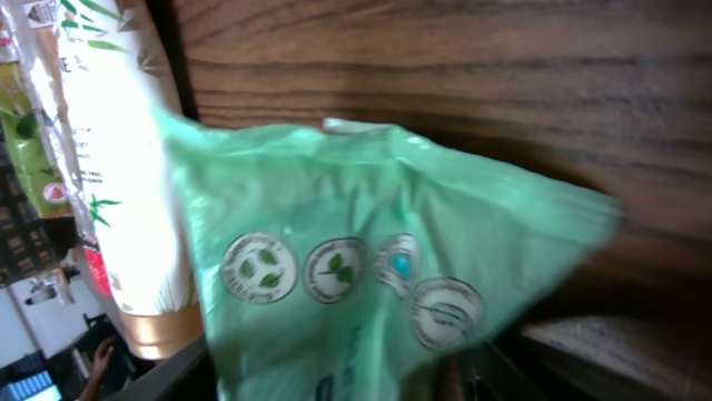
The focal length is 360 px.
<question>Estimate, in the real 3D scene, the distance from pixel [332, 350] to the packet located at [367, 256]. Measure in m.</question>
<answer>I'd say 0.021 meters.</answer>
<question>Seen from the camera, which is farther off, pixel [332, 350] or pixel [115, 93]?</question>
<answer>My answer is pixel [115, 93].</answer>
<question>How far off is the packet located at [367, 256] from whoever took this picture in m?</question>
<answer>The camera is 0.076 meters from the packet located at [367, 256].</answer>
